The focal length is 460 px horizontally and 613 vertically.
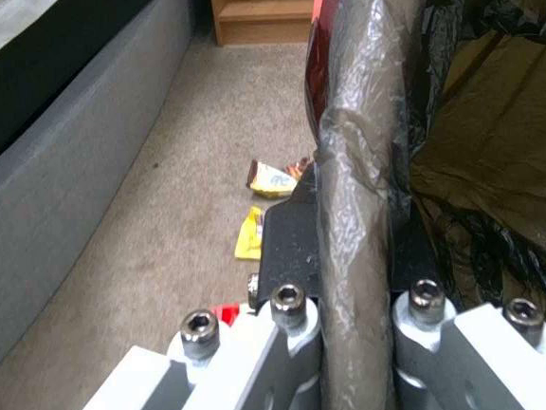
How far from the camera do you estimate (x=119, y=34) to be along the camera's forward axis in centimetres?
87.3

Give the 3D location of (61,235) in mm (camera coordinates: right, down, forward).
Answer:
(-328, 35, 740)

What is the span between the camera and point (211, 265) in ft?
2.433

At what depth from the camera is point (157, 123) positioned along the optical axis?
3.343ft

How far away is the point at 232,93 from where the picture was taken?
1064 mm

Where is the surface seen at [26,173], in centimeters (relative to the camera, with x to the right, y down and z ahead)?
(-34.0, -3.4, 65.3)

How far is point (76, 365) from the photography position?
0.649 meters

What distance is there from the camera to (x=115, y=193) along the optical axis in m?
0.879

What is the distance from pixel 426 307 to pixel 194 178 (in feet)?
2.679

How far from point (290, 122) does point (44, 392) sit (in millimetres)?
569

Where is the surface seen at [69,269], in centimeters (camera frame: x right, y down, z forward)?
(-32.5, 7.6, 76.6)

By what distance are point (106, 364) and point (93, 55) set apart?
0.400 meters

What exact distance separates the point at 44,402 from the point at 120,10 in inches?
20.63

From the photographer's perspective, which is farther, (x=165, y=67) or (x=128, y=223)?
(x=165, y=67)

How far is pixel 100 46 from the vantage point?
819 millimetres

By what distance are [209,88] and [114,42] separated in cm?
27.8

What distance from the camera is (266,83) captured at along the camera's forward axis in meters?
1.080

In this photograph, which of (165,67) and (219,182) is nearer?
(219,182)

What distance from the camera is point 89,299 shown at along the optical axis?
728 millimetres

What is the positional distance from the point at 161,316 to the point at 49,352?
15.5 cm
